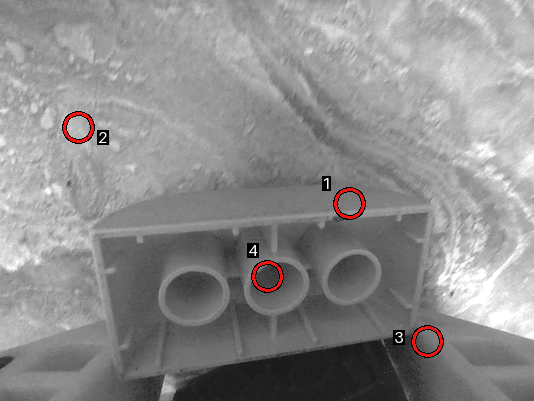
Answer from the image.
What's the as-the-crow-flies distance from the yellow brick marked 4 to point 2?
I get 6.1 centimetres.
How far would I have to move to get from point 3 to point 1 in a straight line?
approx 3.4 centimetres
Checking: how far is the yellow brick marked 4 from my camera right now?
Roughly 7.3 centimetres.
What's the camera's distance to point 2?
Maybe 8.4 centimetres.
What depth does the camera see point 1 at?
I'd say 6.7 centimetres.
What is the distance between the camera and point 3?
The camera is 6.9 centimetres from point 3.
